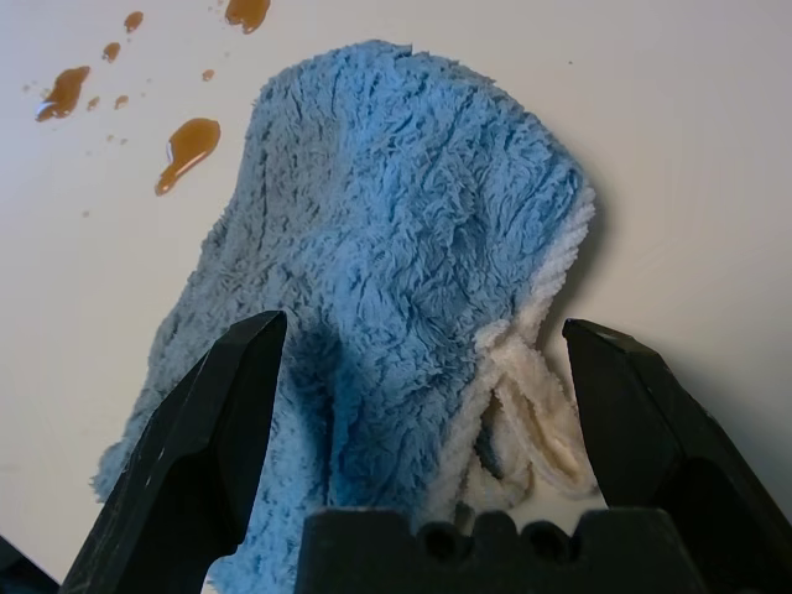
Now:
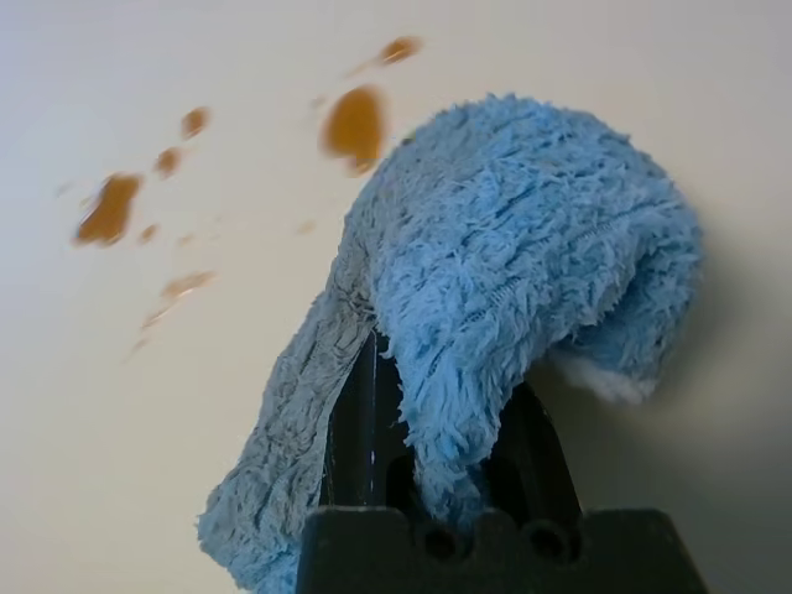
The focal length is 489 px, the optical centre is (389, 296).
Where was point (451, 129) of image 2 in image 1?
out of view
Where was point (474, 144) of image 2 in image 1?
out of view
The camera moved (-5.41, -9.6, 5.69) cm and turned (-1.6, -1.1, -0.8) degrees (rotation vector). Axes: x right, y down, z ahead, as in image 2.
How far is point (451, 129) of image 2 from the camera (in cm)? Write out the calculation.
Match in image 1: out of view, so can't triangulate
Estimated depth ≈ 10.9 cm
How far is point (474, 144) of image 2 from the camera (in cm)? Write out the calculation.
Match in image 1: out of view, so can't triangulate
Estimated depth ≈ 10.1 cm
